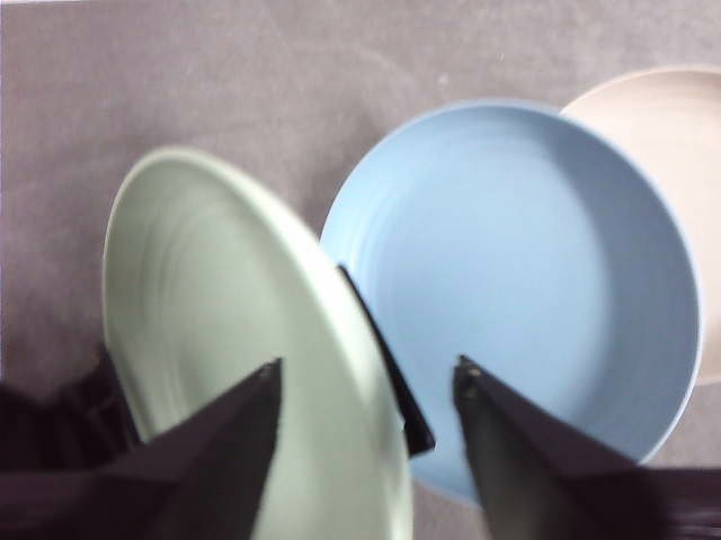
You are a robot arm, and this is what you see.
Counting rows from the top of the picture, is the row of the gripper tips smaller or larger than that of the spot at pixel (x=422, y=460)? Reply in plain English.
The row number is smaller for the gripper tips.

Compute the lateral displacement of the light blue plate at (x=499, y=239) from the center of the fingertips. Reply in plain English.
0.068 meters right or so.

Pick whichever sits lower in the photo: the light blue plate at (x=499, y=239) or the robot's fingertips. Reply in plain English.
In the photo, the robot's fingertips appear lower than the light blue plate at (x=499, y=239).

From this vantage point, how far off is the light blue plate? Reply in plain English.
Approximately 0.268 meters.

